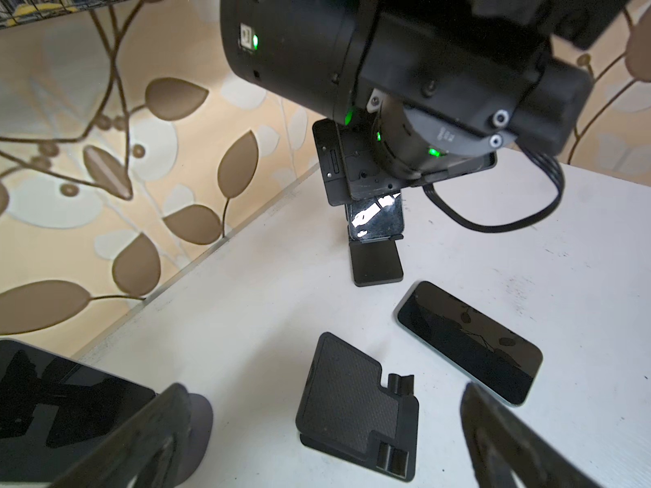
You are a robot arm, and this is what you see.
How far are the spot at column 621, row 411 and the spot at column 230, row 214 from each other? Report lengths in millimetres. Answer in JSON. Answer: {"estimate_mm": 565}
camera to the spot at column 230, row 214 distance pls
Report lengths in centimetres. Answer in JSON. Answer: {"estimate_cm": 51.4}
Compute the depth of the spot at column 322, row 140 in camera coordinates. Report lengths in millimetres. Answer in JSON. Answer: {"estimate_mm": 229}
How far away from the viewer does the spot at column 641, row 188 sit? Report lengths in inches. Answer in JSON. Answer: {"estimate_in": 16.4}
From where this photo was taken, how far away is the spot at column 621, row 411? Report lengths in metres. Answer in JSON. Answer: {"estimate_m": 0.259}
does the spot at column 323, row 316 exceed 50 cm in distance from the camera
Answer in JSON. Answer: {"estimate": false}
